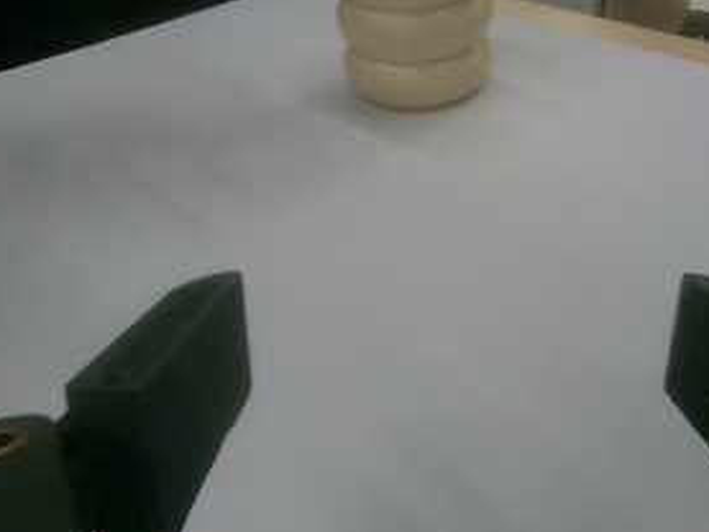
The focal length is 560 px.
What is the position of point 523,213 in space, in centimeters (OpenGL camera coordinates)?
(8.7, 2.7, -27.8)

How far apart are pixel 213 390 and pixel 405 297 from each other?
6.47 inches

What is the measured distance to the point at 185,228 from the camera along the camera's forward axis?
301 mm

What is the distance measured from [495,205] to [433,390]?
4.65 inches

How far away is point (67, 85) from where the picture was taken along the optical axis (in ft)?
1.496

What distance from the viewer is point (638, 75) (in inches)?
14.68

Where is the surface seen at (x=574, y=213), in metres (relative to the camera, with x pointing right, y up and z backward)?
(0.112, 0.027, -0.273)

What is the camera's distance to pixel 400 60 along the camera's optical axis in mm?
346

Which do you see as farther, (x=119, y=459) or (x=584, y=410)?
(x=584, y=410)

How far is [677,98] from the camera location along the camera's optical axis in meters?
0.344

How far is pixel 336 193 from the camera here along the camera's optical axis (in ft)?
1.014

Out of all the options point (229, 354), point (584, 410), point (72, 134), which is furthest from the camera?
point (72, 134)

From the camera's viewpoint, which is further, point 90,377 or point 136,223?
point 136,223

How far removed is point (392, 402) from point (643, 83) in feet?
0.985

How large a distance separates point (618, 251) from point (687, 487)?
113 millimetres

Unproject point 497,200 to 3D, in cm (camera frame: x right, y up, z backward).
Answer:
(7.6, 3.4, -28.8)

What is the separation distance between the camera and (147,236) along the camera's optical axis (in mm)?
299

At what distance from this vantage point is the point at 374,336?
231mm

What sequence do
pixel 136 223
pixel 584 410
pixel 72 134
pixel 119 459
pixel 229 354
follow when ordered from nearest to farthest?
pixel 119 459, pixel 229 354, pixel 584 410, pixel 136 223, pixel 72 134

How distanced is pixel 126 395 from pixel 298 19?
51.6cm

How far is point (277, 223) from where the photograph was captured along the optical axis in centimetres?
29.6

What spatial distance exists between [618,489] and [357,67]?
298 mm
